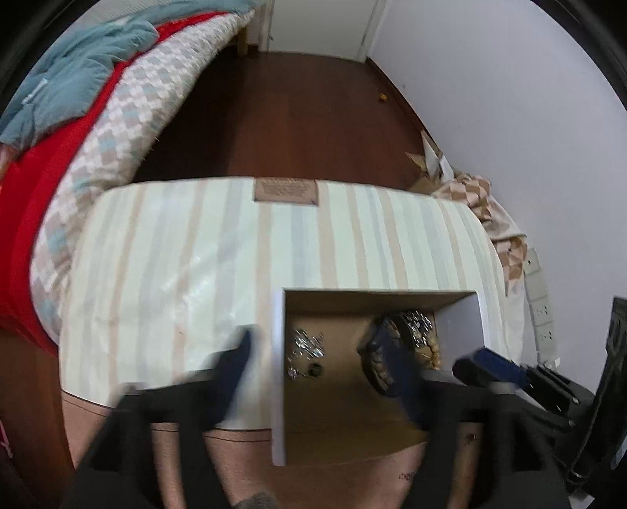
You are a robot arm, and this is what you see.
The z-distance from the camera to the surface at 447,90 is 816 mm.
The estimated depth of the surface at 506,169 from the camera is 626 mm.
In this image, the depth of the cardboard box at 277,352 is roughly 135 mm.
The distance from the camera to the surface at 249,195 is 254 mm.
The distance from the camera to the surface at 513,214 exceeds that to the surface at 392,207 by 348 mm.
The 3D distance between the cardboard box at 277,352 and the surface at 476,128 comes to 1115 mm.
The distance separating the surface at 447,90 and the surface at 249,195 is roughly 1212 mm.
